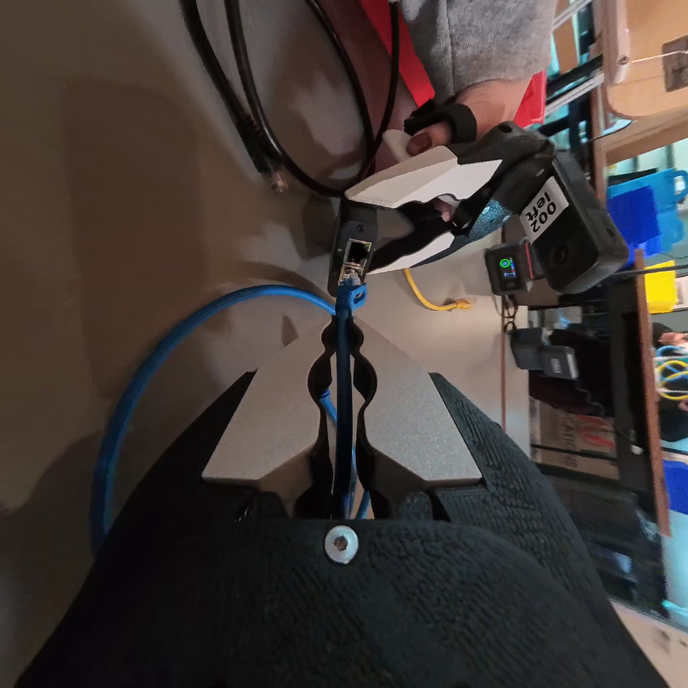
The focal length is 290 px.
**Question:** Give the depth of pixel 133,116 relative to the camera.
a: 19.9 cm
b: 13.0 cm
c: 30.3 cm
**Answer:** b

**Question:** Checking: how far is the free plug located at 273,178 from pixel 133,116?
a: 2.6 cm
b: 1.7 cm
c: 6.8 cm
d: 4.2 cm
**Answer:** c

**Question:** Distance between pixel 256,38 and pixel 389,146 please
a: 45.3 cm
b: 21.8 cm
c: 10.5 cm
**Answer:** c

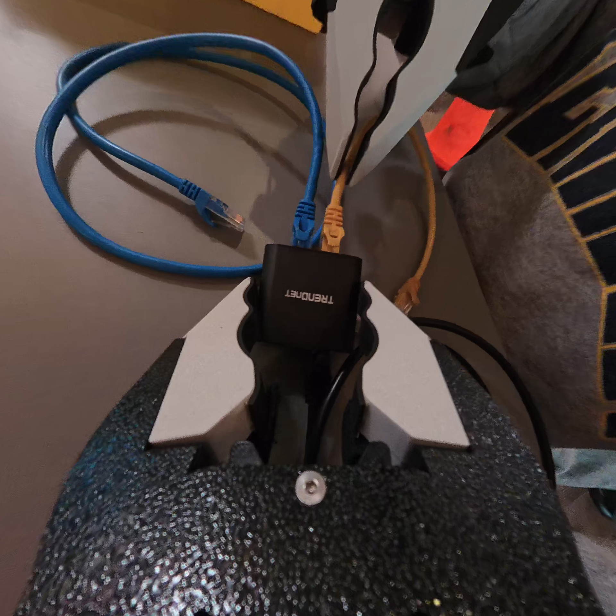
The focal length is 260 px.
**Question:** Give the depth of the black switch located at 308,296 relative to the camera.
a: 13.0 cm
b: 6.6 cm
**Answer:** a

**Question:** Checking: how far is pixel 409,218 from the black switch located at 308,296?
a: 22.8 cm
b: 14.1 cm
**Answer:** b

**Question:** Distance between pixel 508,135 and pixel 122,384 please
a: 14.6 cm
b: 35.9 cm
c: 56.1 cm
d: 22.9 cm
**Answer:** b

